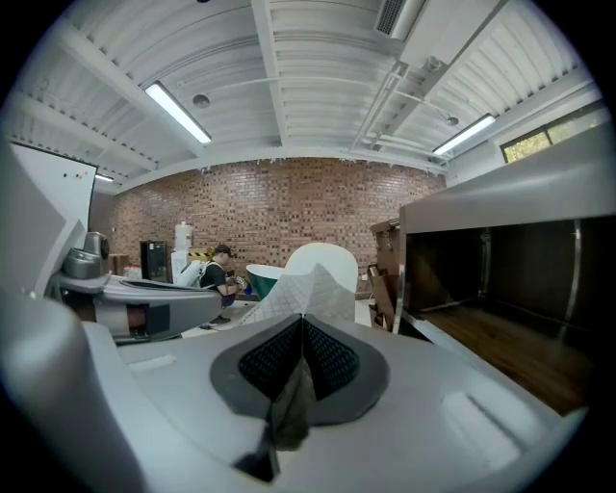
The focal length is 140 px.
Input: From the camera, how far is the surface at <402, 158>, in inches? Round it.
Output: Depth: 91 in.
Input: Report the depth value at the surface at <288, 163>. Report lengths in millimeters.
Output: It's roughly 2337 mm from the lens.
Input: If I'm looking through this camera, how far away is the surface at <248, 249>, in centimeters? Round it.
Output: The camera is 232 cm from the surface at <248, 249>.
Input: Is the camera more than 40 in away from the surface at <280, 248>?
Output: yep
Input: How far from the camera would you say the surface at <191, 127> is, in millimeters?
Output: That's 1287 mm.
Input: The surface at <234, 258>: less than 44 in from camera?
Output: nope
